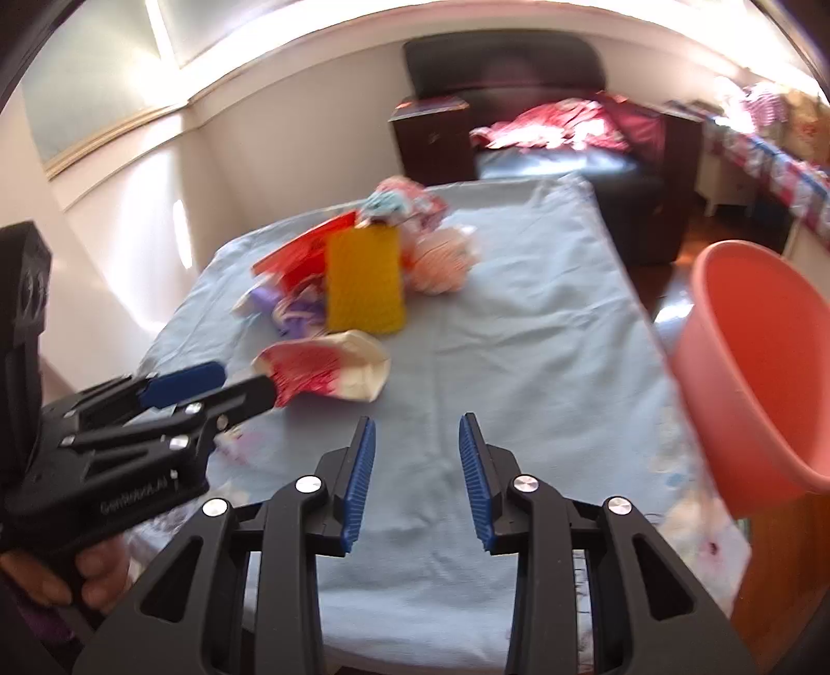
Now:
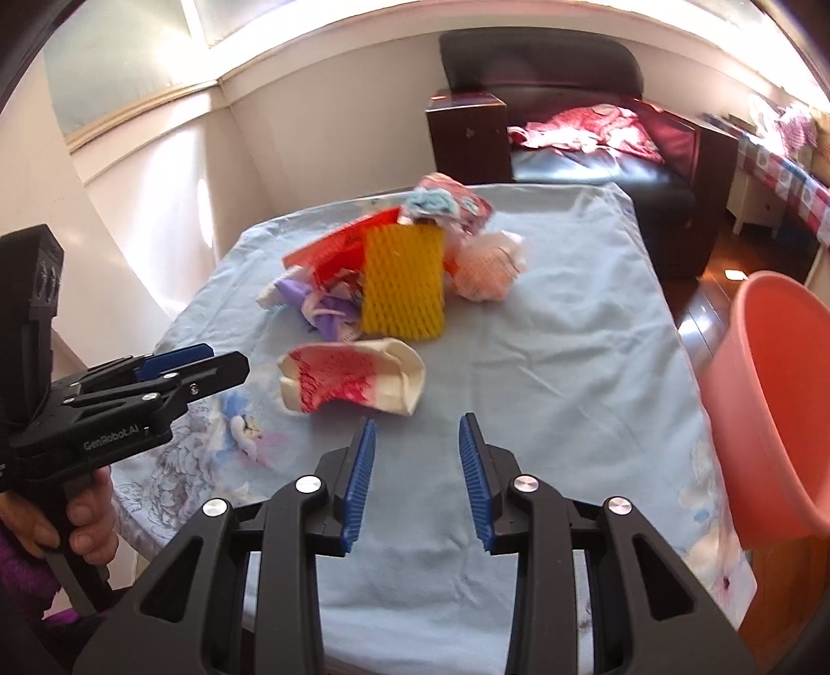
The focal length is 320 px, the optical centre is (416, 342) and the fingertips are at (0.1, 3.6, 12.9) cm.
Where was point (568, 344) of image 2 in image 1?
[525, 326]
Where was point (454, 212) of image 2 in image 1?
[405, 211]
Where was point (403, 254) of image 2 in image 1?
[361, 255]
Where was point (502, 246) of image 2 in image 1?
[455, 240]
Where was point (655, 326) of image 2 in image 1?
[612, 301]
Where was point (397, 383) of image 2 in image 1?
[360, 374]
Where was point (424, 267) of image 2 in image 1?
[382, 265]
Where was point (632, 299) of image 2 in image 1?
[588, 279]
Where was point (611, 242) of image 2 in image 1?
[568, 228]
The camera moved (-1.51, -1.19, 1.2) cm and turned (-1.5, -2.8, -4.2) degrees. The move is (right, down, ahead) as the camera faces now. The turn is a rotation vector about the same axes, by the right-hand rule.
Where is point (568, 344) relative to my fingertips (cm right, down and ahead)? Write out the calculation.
Same point in image 1: (525, 326)
Lens distortion: too large to triangulate
Depth: about 19.8 cm
Right of the camera: about 10.3 cm
Down from the camera: about 0.1 cm
From the fingertips = (right, down, depth) - fingertips = (10.3, 0.1, 19.8) - (0.1, 3.6, 12.9) = (10.2, -3.5, 6.9) cm
Would the fingertips close on that exact spot? no
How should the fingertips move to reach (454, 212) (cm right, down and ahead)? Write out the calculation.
Same point in image 1: (405, 211)
Lens distortion: too large to triangulate
Depth: about 19.6 cm
Right of the camera: about 2.5 cm
Down from the camera: about -8.5 cm
From the fingertips = (right, down, depth) - fingertips = (2.5, -8.5, 19.6) - (0.1, 3.6, 12.9) = (2.4, -12.1, 6.7) cm
Would the fingertips close on that exact spot? no
